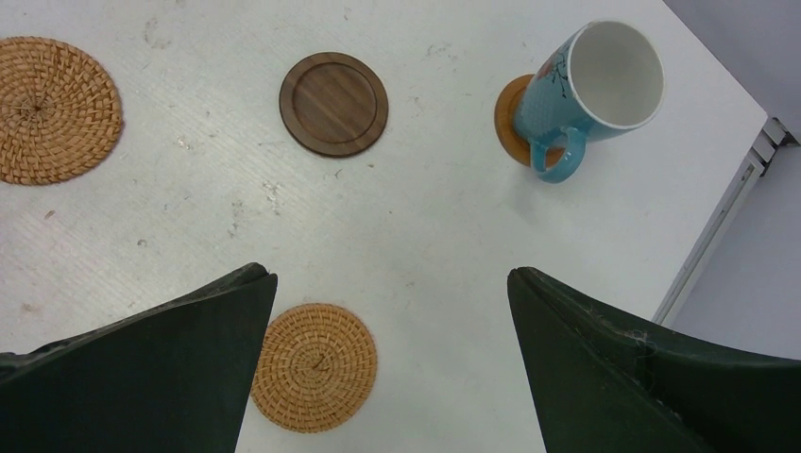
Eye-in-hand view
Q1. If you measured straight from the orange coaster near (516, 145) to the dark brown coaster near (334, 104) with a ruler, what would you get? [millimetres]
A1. Just about 169 mm.

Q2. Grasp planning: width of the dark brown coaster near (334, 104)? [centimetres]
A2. It measures about 8.9 cm.

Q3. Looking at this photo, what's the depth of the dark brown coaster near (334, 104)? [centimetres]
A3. About 34.0 cm.

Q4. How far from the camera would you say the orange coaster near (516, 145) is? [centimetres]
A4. Around 38.1 cm.

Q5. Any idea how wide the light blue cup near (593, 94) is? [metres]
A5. That'd be about 0.074 m.

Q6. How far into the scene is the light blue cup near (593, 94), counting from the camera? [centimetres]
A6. Estimated at 34.6 cm.

